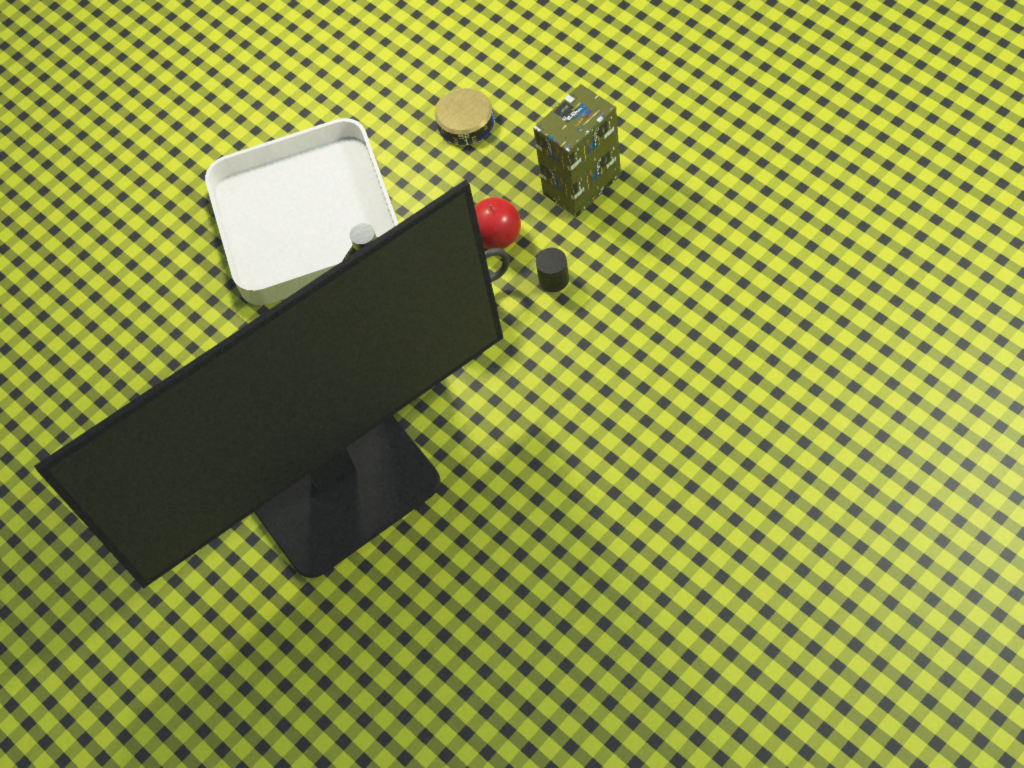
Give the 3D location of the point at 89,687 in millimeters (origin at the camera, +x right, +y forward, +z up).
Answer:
(-523, 1847, -376)

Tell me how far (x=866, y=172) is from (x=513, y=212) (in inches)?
19.66

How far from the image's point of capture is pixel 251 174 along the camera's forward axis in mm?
2198

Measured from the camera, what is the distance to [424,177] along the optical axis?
7.104 feet

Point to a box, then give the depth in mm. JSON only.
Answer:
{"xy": [578, 150], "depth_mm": 1988}

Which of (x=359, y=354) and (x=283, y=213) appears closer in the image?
(x=359, y=354)

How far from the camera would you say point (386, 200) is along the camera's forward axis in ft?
6.902

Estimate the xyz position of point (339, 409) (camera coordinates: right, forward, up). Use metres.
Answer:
(-0.207, 1.786, -0.031)

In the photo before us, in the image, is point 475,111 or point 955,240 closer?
point 955,240

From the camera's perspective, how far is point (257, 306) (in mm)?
2089

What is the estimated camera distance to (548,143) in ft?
6.544

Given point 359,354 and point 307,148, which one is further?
point 307,148

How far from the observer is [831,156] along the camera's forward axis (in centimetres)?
210.7

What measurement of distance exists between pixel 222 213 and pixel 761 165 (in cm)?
77.9

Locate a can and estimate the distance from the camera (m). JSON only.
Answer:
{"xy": [464, 116], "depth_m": 2.166}

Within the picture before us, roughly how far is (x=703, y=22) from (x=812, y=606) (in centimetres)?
93.2

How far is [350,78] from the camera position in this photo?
7.445 feet

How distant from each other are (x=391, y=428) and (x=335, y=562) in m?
0.196

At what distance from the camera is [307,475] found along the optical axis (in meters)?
1.943
